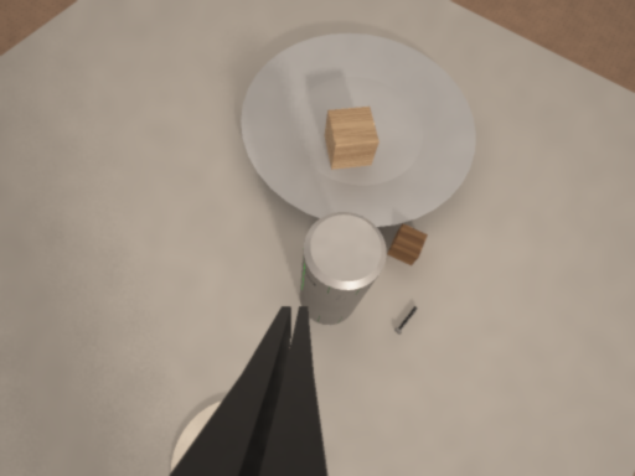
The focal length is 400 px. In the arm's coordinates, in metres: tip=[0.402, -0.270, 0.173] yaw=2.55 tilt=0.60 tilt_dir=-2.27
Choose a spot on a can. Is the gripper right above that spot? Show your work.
Can: at (339, 265)
Where the gripper would land if lowered straight down: (292, 366)
Gap right in the picture ≈ 0.026 m
Gap up in the picture ≈ 0.050 m
Picture right, in the arm's axes = (cos(yaw), sin(yaw)) = (cos(2.55), sin(2.55)) = (-0.830, 0.558)
Picture up, in the arm's axes = (-sin(yaw), cos(yaw)) = (-0.558, -0.830)
Move = gap right · picture right + gap up · picture up = 0.026 · (-0.830, 0.558) + 0.050 · (-0.558, -0.830) = (-0.049, -0.027) m
New position = tip + move = (0.402, -0.270) + (-0.049, -0.027) = (0.353, -0.297) m
Length of the move = √((-0.049)² + (-0.027)²) = 0.056 m
Lined up (within 0.02 m)? 0.056 ≥ 0.02, so no
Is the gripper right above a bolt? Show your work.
Bolt: at (406, 320)
Where the gripper would land if lowered straight down: (292, 366)
Gap right in the picture ≈ 0.103 m
Gap up in the picture ≈ 0.043 m
Picture right, in the arm's axes = (cos(yaw), sin(yaw)) = (cos(2.55), sin(2.55)) = (-0.830, 0.558)
Picture up, in the arm's axes = (-sin(yaw), cos(yaw)) = (-0.558, -0.830)
Move = gap right · picture right + gap up · picture up = 0.103 · (-0.830, 0.558) + 0.043 · (-0.558, -0.830) = (-0.109, 0.022) m
New position = tip + move = (0.402, -0.270) + (-0.109, 0.022) = (0.293, -0.248) m
Length of the move = √((-0.109)² + 0.022²) = 0.111 m
Lined up (within 0.02 m)? 0.111 ≥ 0.02, so no
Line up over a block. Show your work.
Block: at (350, 138)
Where the gripper would land if lowered straight down: (292, 366)
Gap right in the picture ≈ 0.048 m
Gap up in the picture ≈ 0.209 m
Picture right, in the arm's axes = (cos(yaw), sin(yaw)) = (cos(2.55), sin(2.55)) = (-0.830, 0.558)
Picture up, in the arm's axes = (-sin(yaw), cos(yaw)) = (-0.558, -0.830)
Move = gap right · picture right + gap up · picture up = 0.048 · (-0.830, 0.558) + 0.209 · (-0.558, -0.830) = (-0.156, -0.147) m
New position = tip + move = (0.402, -0.270) + (-0.156, -0.147) = (0.246, -0.417) m
Length of the move = √((-0.156)² + (-0.147)²) = 0.214 m
Lined up to begin with (within 0.02 m)? 0.214 ≥ 0.02, so no
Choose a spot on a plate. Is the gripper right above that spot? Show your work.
Plate: at (402, 114)
Where the gripper would land if lowered straight down: (292, 366)
Gap right in the picture ≈ 0.114 m
Gap up in the picture ≈ 0.277 m
Picture right, in the arm's axes = (cos(yaw), sin(yaw)) = (cos(2.55), sin(2.55)) = (-0.830, 0.558)
Picture up, in the arm's axes = (-sin(yaw), cos(yaw)) = (-0.558, -0.830)
Move = gap right · picture right + gap up · picture up = 0.114 · (-0.830, 0.558) + 0.277 · (-0.558, -0.830) = (-0.249, -0.166) m
New position = tip + move = (0.402, -0.270) + (-0.249, -0.166) = (0.153, -0.436) m
Length of the move = √((-0.249)² + (-0.166)²) = 0.299 m
Lined up (within 0.02 m)? 0.299 ≥ 0.02, so no
